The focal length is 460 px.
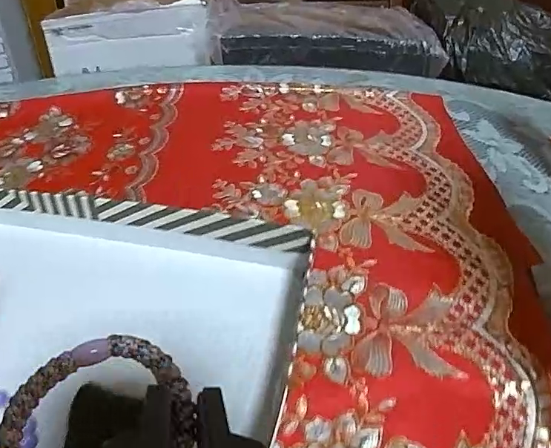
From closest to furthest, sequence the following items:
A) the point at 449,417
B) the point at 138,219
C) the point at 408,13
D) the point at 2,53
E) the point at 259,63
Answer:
the point at 449,417 < the point at 138,219 < the point at 259,63 < the point at 408,13 < the point at 2,53

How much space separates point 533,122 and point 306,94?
0.998 ft

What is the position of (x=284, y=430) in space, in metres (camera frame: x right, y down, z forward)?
(0.008, 0.102, 0.212)

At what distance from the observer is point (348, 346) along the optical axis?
253 mm

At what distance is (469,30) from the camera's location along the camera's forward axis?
644mm

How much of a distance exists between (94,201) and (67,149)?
0.539 feet

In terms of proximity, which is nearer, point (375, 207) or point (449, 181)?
point (375, 207)

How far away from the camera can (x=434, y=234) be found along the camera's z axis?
330 millimetres

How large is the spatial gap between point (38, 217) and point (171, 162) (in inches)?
5.17

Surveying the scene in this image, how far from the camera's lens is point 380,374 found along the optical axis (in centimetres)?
23.9

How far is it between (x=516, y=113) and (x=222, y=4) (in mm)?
449

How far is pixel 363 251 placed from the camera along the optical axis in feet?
1.030

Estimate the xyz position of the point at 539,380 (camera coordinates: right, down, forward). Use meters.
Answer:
(0.164, 0.084, 0.228)

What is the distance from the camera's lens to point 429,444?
0.682ft

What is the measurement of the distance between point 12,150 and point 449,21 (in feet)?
2.159

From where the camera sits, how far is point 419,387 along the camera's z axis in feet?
0.765

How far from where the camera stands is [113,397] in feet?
0.606

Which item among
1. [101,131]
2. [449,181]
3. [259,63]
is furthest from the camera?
[259,63]

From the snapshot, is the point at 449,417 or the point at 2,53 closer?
the point at 449,417

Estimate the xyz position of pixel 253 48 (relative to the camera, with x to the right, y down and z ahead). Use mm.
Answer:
(-22, -243, 598)

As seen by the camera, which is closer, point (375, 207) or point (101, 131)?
point (375, 207)

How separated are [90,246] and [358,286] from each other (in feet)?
0.605

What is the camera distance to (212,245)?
0.956 ft
